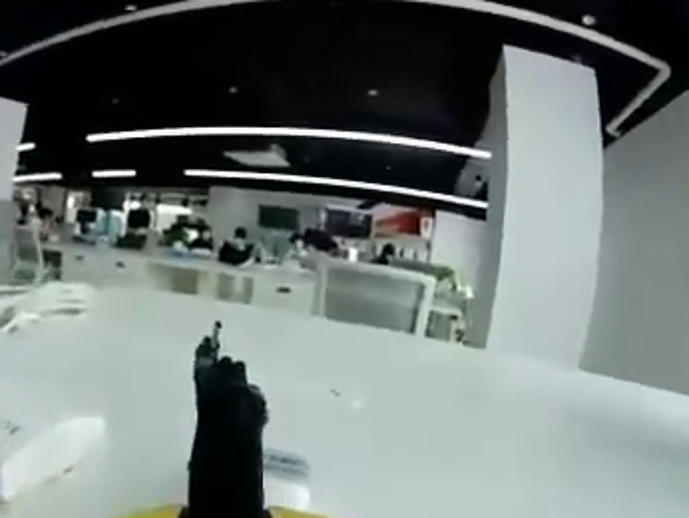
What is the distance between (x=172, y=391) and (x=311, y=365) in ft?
0.78

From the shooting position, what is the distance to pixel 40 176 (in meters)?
4.29

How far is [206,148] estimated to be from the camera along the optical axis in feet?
15.76

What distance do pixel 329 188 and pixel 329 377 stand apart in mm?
4838

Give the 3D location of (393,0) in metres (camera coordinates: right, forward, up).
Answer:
(0.467, 2.576, 1.817)

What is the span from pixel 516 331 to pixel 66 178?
17.291 feet

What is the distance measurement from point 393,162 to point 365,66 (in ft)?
5.87

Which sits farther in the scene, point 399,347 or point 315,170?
point 315,170

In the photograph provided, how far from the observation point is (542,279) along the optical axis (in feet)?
7.22

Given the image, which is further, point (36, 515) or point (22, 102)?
point (22, 102)

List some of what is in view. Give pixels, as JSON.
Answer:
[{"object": "black cable", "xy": [226, 489]}, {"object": "small white charger", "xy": [285, 477]}]

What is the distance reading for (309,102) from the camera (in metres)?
4.35

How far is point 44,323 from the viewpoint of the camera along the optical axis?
1.630ft

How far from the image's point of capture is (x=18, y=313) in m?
0.43

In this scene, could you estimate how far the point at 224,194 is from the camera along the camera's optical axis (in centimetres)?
484.6

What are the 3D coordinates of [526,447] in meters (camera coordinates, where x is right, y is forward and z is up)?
(0.204, 0.384, -0.182)

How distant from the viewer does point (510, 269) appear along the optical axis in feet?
7.37
